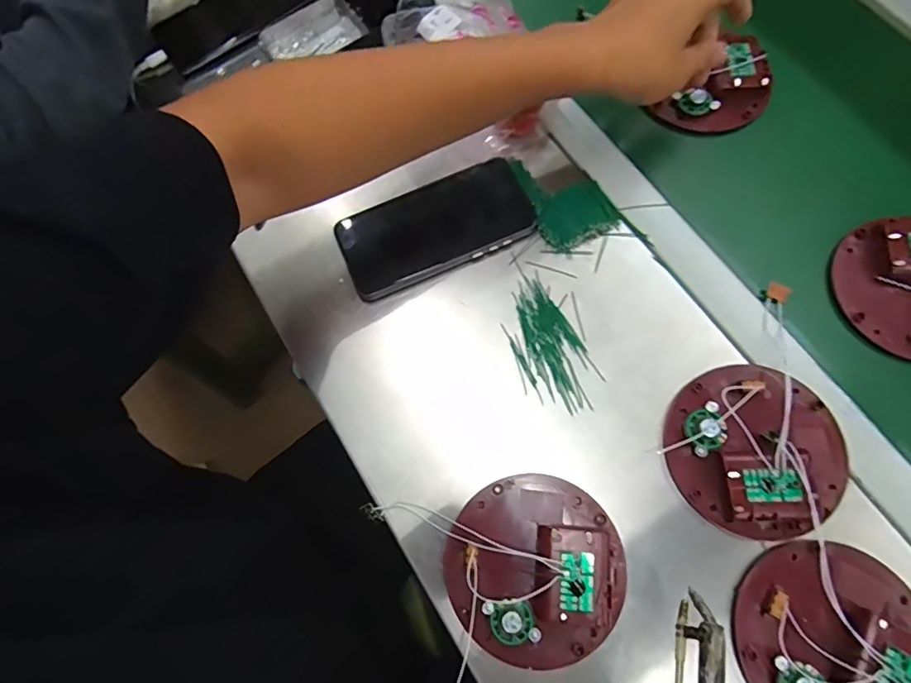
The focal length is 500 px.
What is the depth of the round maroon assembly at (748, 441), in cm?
35.6
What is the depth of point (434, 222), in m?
0.425
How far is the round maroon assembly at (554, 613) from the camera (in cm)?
34.2
